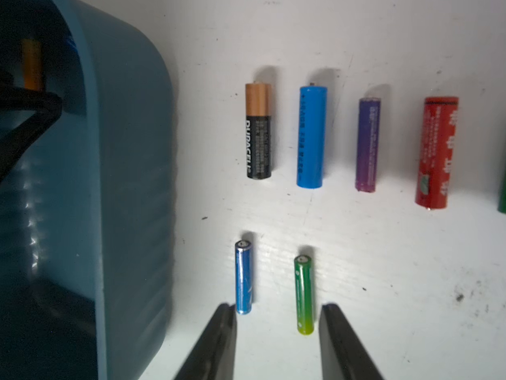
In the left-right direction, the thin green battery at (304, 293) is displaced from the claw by 1.9 cm to the right.
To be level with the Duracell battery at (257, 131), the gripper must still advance 7.3 cm.
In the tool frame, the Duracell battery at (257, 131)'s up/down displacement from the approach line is 3.8 cm up.
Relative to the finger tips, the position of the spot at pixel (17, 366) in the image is lower.
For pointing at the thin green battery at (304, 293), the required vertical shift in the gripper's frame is down.
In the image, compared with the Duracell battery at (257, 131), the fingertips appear lower.
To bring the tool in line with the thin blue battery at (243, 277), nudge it left.
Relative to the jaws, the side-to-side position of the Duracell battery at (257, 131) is 0.8 cm to the left.
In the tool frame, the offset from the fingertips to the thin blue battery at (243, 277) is 1.8 cm to the left, 4.5 cm down and 5.9 cm forward.
